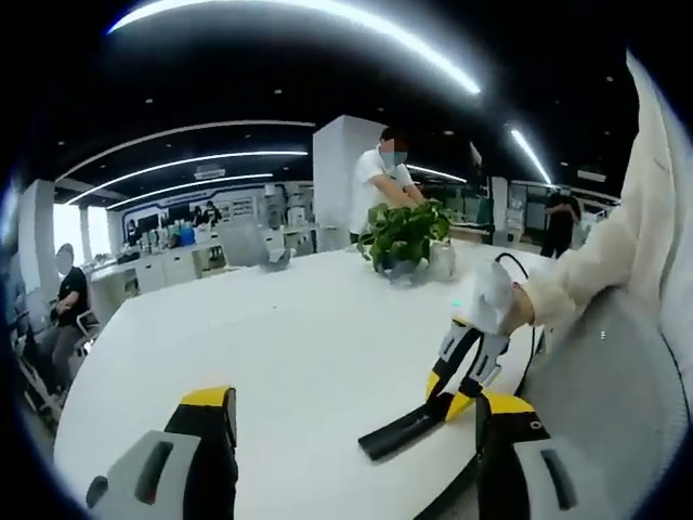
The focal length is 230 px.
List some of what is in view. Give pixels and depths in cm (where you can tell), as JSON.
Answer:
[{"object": "potted plant", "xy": [406, 236], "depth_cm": 79.3}, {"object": "remote", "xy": [400, 431], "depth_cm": 22.5}, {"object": "person", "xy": [380, 180]}]

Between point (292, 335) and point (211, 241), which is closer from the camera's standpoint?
point (292, 335)

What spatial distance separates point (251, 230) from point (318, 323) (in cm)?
152.6

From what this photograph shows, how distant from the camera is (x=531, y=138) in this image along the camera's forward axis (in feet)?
7.865

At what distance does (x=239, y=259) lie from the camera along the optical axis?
1554 mm

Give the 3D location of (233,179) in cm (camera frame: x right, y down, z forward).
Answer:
(-278.0, -219.0, 420.6)

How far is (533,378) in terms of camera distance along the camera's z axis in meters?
0.273

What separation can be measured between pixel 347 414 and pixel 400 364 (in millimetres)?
137

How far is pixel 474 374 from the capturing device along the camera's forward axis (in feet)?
0.778

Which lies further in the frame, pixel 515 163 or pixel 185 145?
pixel 515 163

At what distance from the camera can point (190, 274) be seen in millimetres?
2003

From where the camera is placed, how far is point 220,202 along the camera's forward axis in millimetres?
4187

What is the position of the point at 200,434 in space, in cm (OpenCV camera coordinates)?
(-6.1, 6.0, 5.6)

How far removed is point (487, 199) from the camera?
61.76 inches

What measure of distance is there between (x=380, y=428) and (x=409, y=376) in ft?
0.400

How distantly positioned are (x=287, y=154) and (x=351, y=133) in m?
2.305

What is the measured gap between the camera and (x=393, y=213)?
79.4cm

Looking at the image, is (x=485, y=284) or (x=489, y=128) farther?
(x=489, y=128)
